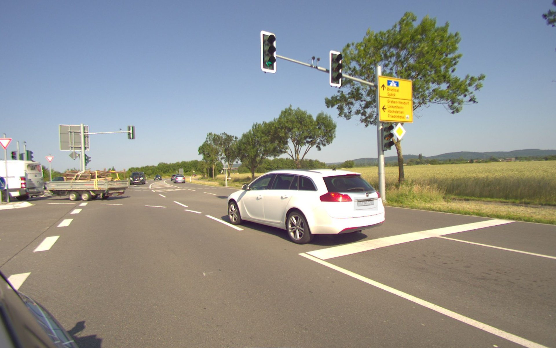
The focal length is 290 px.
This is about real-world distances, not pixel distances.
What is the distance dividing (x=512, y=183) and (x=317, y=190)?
19577 mm

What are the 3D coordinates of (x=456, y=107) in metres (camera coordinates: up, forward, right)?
(4.46, 20.19, 12.80)

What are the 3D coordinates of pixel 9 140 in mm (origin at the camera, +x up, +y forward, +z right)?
(1539, 13973, -12762)

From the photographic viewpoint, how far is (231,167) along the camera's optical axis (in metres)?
61.5

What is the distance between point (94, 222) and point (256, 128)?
1463 inches

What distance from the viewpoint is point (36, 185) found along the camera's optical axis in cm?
1633

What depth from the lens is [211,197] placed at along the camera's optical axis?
58.4 ft

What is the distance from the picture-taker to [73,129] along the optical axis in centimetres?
2688

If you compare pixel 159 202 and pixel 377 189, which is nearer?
pixel 377 189

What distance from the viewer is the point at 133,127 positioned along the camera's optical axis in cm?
2925

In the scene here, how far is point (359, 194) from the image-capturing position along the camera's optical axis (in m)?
4.91

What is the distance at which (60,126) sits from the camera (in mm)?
26448

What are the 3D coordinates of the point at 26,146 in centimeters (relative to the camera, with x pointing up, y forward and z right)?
(219, 2427, -2079)

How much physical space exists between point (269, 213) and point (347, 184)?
213cm

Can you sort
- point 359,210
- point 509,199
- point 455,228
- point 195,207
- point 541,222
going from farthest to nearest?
point 509,199 → point 195,207 → point 541,222 → point 455,228 → point 359,210

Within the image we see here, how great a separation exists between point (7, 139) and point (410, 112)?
1954cm

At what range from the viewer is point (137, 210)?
1150 cm

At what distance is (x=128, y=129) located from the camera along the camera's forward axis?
29.0m

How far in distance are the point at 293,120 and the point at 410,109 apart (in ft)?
61.0

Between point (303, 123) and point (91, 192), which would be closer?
point (91, 192)

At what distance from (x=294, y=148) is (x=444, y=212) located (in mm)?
25270

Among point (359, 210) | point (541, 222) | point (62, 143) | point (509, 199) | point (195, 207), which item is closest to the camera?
point (359, 210)

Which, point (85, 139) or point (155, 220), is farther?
point (85, 139)
